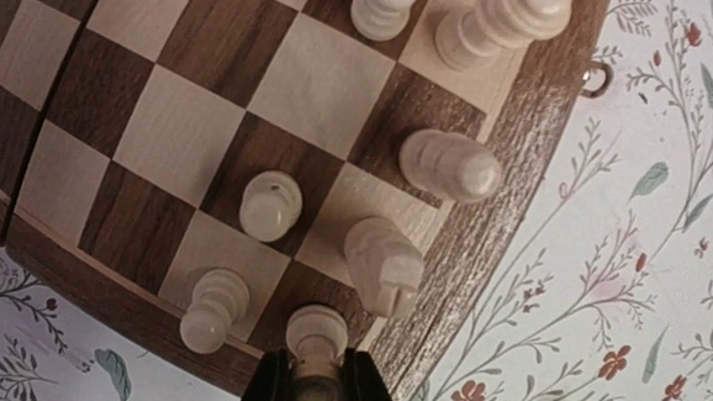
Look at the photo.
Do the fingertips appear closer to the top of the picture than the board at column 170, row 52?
no

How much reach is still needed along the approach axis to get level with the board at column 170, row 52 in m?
0.050 meters

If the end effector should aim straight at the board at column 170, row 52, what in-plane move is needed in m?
left 0.041 meters, then up 0.065 meters

